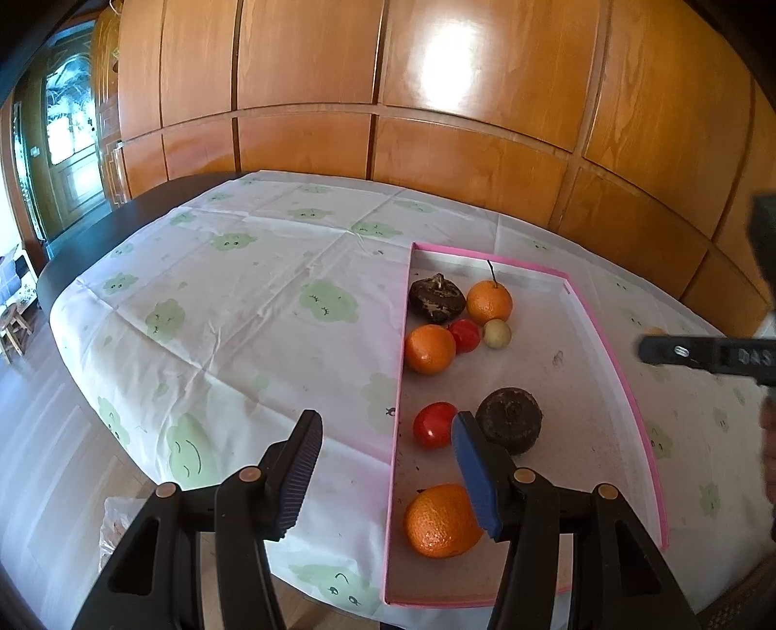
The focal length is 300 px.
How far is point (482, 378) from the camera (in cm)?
20.9
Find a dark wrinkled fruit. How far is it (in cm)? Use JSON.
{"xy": [437, 298], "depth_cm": 23.5}
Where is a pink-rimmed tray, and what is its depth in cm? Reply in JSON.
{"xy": [611, 361], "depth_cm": 20.2}
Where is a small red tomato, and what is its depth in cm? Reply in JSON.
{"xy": [464, 336], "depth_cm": 21.3}
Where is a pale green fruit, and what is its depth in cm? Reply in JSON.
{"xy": [497, 333], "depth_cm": 22.0}
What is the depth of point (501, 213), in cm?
49.8
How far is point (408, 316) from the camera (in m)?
0.244
